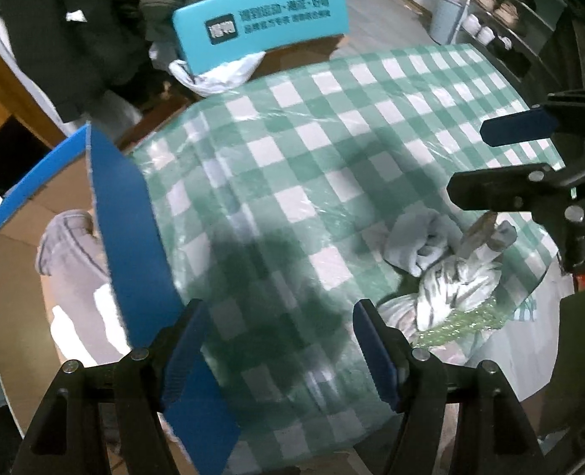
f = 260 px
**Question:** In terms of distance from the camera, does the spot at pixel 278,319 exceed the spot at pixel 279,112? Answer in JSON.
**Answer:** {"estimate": false}

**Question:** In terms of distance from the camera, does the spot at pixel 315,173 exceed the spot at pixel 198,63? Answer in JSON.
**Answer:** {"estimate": false}

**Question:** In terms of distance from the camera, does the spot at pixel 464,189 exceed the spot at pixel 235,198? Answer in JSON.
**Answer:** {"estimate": false}

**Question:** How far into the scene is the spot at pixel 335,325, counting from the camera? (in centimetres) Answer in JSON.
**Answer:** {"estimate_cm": 21.2}

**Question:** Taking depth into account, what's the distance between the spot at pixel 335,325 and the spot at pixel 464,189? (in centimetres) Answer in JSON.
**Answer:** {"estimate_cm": 15.9}

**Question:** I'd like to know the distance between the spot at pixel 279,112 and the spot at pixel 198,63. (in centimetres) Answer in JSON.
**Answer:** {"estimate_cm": 22.3}

